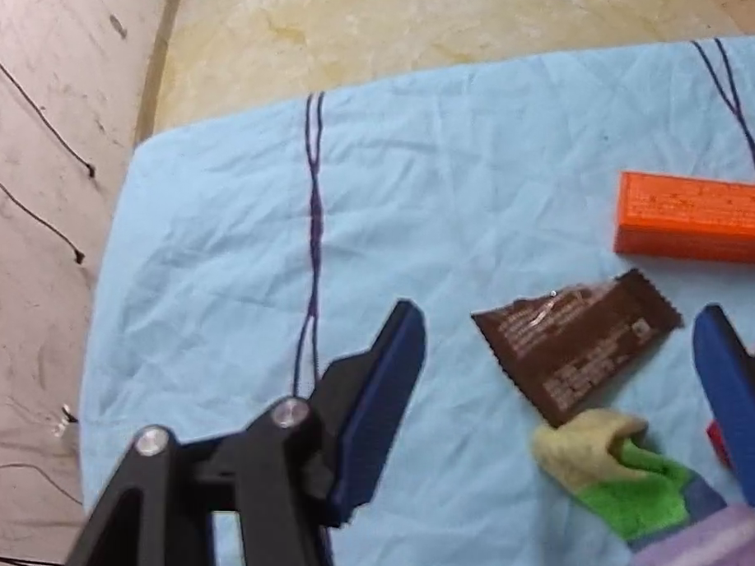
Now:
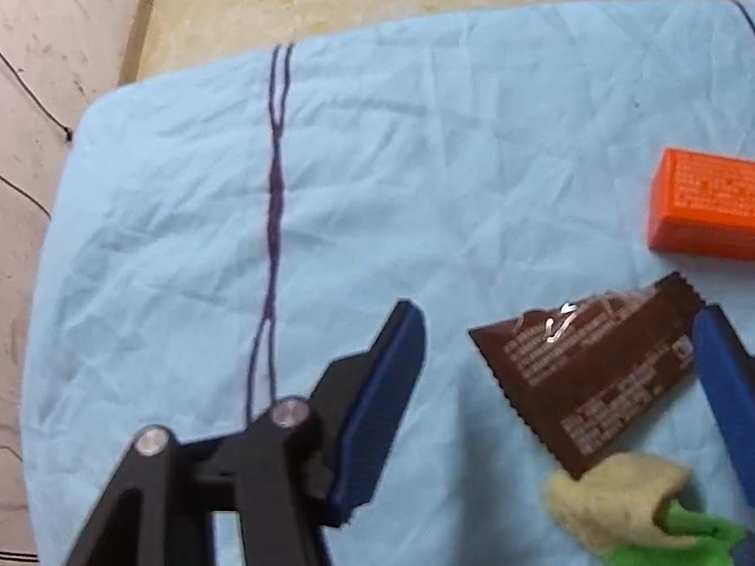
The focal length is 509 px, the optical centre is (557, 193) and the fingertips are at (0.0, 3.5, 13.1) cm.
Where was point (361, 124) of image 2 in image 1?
[384, 161]
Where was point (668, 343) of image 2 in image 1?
[628, 324]
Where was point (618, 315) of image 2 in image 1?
[586, 302]
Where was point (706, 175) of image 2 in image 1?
[653, 191]
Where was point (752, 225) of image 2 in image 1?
[693, 229]
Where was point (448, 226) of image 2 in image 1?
[455, 240]
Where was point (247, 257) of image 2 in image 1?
[293, 268]
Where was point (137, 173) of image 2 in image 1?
[193, 203]
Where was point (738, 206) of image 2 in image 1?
[681, 214]
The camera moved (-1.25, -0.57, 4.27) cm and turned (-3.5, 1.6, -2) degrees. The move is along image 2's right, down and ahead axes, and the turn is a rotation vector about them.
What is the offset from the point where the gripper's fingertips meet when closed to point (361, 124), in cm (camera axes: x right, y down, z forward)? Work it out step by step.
Match in image 1: (384, 161)
Lens distortion: small
Corrected for the turn = (384, 161) rotated by (3.5, -1.6, 2) degrees = (369, 123)
Parallax in x = 369 − 361 = 8 px, too small to triangulate
Depth by eye ≈ 17.5 cm
Right of the camera ≈ -7.2 cm
Down from the camera ≈ -2.5 cm
Offset = (right, down, depth) − fingertips = (-7.2, -2.5, 17.5) − (0.0, 3.5, 13.1) = (-7.2, -6.0, 4.4) cm
Between the fingers? no
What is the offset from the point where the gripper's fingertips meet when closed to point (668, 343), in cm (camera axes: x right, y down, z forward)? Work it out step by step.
Match in image 1: (628, 324)
Lens distortion: small
Corrected for the turn = (628, 324) rotated by (3.5, -1.6, 2) degrees = (609, 293)
Parallax in x = 609 − 668 = -59 px
Pixels from centre = 609 − 557 = 52 px
Depth = (focal length × move right − pixels from centre × move ahead) ÷ parallax = (509 × (-1.25) − 52 × 4.27) ÷ (-59) = (-636.25 − 222.04) ÷ (-59) = -858.29 ÷ (-59) = 14.5 cm
Right of the camera ≈ 3.3 cm
Down from the camera ≈ 4.5 cm
Offset = (right, down, depth) − fingertips = (3.3, 4.5, 14.5) − (0.0, 3.5, 13.1) = (3.3, 1.0, 1.4) cm
Between the fingers? maybe
